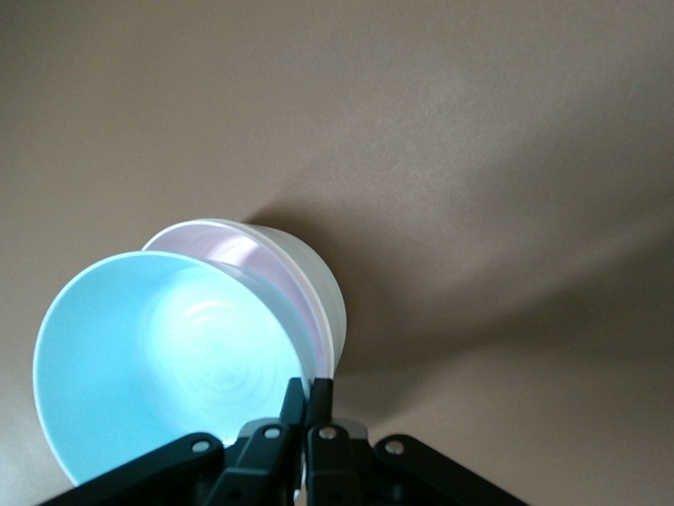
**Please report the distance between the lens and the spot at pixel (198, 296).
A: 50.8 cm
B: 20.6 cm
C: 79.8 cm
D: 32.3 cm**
B

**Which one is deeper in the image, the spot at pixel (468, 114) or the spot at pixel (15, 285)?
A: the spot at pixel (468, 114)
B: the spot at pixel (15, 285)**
B

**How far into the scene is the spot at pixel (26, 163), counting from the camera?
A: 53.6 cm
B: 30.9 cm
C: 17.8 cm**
B

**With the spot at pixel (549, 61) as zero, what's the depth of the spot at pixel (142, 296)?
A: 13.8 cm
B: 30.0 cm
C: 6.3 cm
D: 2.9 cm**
D

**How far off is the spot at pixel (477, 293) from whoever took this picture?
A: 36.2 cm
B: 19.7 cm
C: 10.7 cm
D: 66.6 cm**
B

